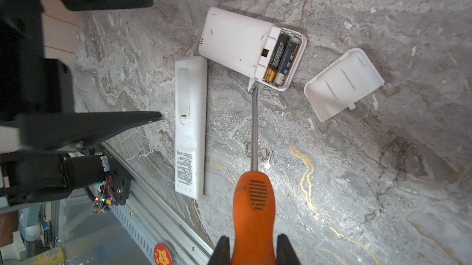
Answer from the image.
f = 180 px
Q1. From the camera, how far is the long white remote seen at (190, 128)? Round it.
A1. 0.24 metres

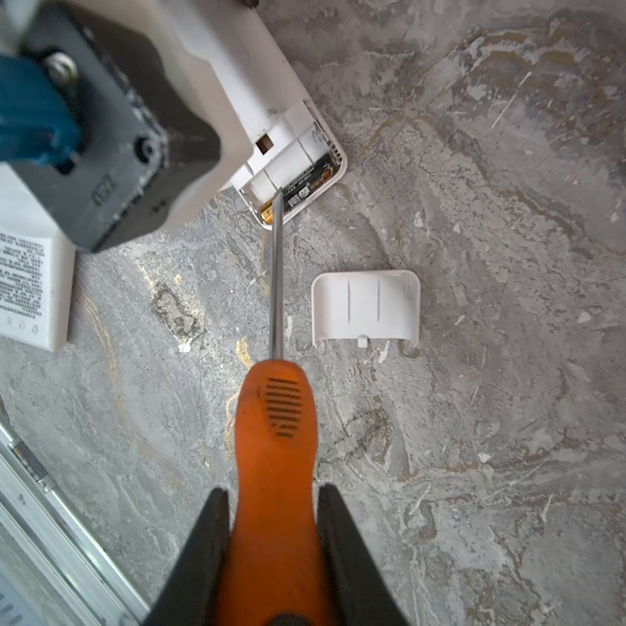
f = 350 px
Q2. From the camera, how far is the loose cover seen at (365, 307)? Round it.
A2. 0.19 metres

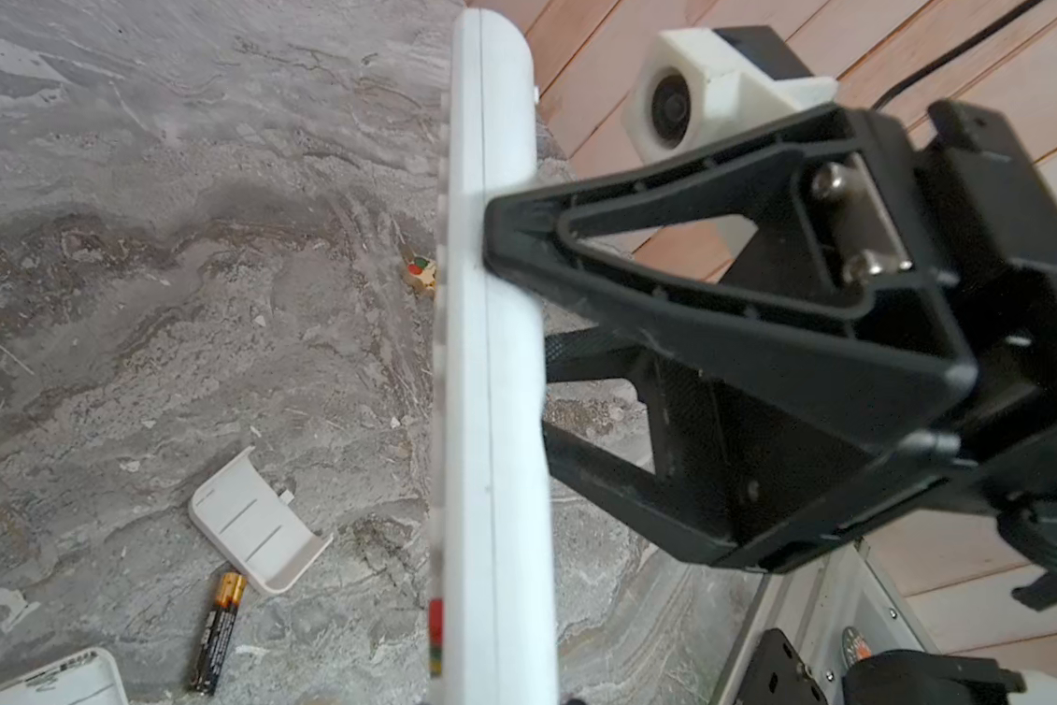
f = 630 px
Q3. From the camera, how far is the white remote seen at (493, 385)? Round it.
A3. 0.10 metres

